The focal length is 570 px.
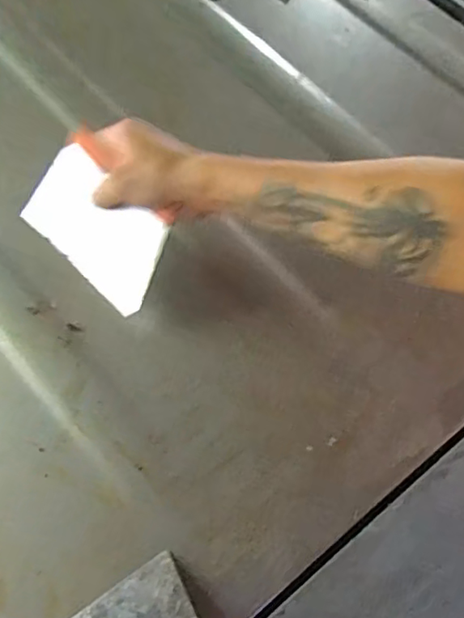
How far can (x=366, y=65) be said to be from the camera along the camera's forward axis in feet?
2.459

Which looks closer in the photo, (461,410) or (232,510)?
(232,510)

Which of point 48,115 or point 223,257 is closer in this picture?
point 223,257

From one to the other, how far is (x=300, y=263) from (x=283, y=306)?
4.6cm

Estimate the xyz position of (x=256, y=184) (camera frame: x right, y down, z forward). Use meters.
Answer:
(0.019, -0.088, 0.445)

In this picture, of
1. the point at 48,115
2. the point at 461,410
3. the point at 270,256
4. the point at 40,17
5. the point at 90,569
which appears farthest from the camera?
the point at 40,17

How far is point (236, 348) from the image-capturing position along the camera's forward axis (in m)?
0.530

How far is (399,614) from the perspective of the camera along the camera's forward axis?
1.312ft

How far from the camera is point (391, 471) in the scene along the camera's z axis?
466 mm

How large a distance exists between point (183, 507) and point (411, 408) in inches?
8.58

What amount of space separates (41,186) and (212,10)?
38.1 centimetres

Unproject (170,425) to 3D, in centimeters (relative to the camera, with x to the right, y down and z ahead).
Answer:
(-5.3, 10.3, 48.8)

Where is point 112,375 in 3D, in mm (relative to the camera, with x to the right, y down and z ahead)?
(-107, 62, 513)

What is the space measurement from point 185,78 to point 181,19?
116 millimetres

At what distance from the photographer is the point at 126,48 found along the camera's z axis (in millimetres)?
747

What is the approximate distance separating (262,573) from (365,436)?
0.147m

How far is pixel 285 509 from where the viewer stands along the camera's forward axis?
448 millimetres

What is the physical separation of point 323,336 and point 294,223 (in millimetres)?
138

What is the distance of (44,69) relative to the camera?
0.723 meters

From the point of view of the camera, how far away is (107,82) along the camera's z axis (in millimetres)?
718

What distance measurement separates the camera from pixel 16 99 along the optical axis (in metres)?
0.704

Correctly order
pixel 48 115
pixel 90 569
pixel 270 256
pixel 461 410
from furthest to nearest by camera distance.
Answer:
pixel 48 115 > pixel 270 256 > pixel 461 410 > pixel 90 569

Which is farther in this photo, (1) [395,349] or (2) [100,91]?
(2) [100,91]
